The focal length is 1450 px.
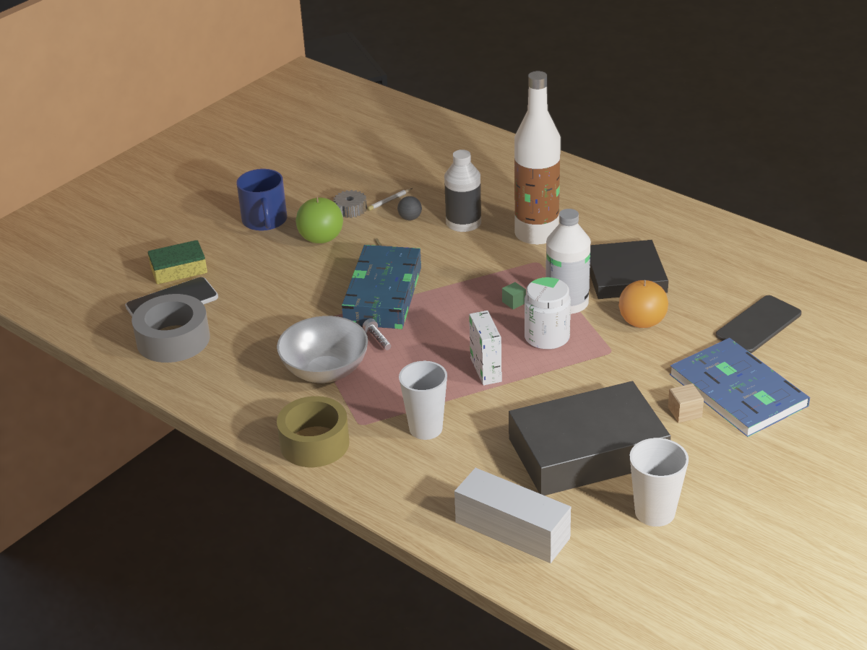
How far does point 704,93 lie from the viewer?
433.3 cm

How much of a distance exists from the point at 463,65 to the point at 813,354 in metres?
2.520

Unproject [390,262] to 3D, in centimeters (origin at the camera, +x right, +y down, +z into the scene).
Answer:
(-7.1, -10.3, 238.6)

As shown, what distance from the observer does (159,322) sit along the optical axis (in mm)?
2325

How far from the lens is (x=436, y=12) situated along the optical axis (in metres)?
4.847

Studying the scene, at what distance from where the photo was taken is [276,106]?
2.911 meters

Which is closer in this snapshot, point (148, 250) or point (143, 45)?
point (148, 250)

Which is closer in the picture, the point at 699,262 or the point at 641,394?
the point at 641,394

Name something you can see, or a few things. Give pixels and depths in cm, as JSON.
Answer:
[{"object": "cube", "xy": [686, 403], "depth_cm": 208.4}, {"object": "book", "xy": [740, 386], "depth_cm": 213.6}]

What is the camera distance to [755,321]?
7.471 ft

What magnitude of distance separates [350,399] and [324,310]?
23.2cm

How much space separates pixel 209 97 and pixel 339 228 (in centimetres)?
59.3

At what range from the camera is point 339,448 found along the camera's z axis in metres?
2.063

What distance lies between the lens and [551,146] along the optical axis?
2377mm

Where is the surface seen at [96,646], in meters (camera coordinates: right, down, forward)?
(-0.631, 0.602, 2.723)

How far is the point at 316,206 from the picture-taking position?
8.108 ft

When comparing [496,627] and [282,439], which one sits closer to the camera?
[282,439]

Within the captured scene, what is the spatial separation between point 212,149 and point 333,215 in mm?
427
